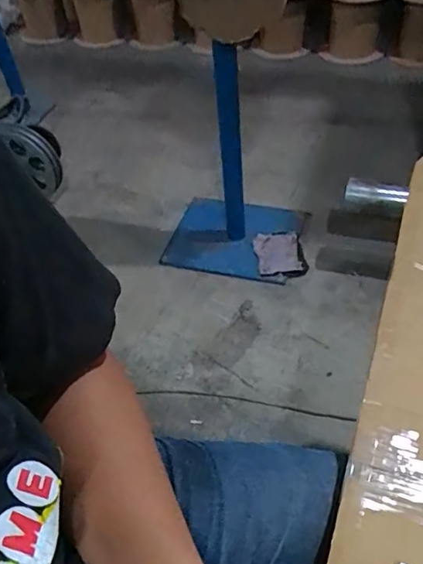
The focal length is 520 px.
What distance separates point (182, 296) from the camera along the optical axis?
1650 millimetres

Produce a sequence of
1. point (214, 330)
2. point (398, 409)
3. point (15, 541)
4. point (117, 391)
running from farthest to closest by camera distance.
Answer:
point (214, 330) > point (398, 409) > point (117, 391) > point (15, 541)

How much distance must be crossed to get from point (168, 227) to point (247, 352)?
68.6 cm

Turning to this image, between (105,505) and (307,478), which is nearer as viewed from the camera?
(105,505)

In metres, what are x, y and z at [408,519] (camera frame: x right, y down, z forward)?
(0.186, 0.223, 0.462)

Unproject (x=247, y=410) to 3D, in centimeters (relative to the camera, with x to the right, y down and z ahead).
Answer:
(9.9, 35.1, 138.1)

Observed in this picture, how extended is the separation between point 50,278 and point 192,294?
134.1 cm

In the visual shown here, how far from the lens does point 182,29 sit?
2582 mm

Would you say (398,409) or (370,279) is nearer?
(398,409)

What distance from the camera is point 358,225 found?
5.770ft

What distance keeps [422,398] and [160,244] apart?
1518 mm

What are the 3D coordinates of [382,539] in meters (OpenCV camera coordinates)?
(0.156, 0.235, 0.448)

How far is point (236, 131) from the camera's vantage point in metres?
1.569

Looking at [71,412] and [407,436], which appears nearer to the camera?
[71,412]

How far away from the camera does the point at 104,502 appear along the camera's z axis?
31.9 centimetres

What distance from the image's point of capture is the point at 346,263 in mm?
1782

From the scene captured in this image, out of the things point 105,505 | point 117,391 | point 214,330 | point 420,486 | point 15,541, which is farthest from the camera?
point 214,330

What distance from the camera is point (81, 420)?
13.71 inches

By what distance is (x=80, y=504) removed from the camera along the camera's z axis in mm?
329

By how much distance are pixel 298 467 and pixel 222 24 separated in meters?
1.217

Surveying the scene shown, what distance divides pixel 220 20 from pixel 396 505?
4.212 ft

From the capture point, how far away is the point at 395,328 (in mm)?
611

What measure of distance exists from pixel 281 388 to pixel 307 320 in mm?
248
